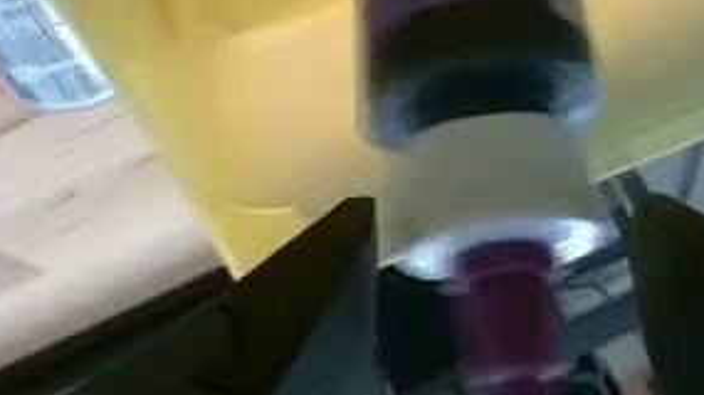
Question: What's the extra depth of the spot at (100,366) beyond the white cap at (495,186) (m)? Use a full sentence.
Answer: Seen from the camera, the spot at (100,366) lies further off than the white cap at (495,186) by about 0.237m.

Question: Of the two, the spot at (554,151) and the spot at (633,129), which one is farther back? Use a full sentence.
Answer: Comparing how far the spot at (554,151) and the spot at (633,129) are from the camera, the farther is the spot at (633,129).

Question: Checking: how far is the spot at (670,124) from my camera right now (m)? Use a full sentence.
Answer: The image puts the spot at (670,124) at a depth of 0.194m.

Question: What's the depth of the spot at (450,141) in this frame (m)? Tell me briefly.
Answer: The depth of the spot at (450,141) is 0.106m.

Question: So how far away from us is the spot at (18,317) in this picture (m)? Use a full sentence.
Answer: By my estimate, the spot at (18,317) is 0.305m from the camera.

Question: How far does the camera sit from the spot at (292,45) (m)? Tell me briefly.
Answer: The scene depth at the spot at (292,45) is 0.203m.

